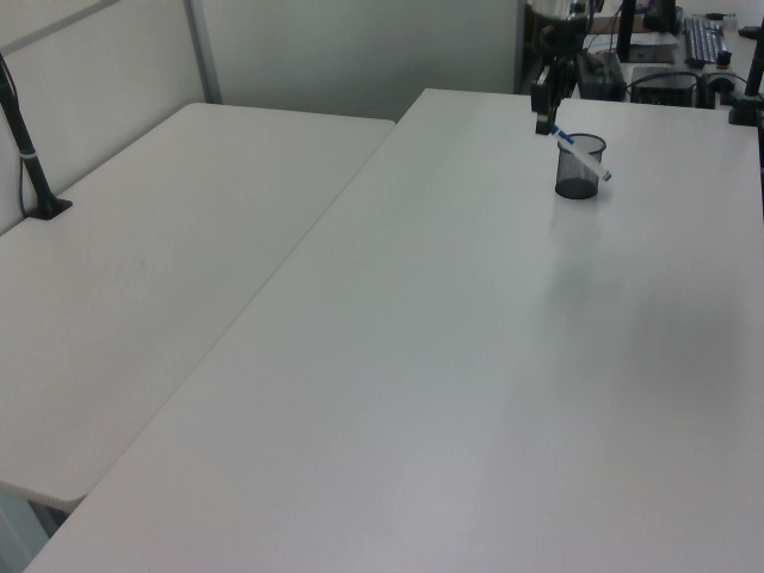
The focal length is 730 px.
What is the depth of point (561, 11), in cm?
101.3
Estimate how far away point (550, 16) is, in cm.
103.4
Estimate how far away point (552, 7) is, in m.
1.015
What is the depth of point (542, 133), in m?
1.135
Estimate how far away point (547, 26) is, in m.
1.039
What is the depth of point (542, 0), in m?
1.020
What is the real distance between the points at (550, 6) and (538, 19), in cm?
4.4
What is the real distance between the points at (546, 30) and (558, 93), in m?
0.098
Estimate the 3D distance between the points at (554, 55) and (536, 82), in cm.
4.6
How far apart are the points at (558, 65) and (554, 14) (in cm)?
7.9
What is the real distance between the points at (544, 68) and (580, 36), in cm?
6.5
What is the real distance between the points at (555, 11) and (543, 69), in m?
0.085
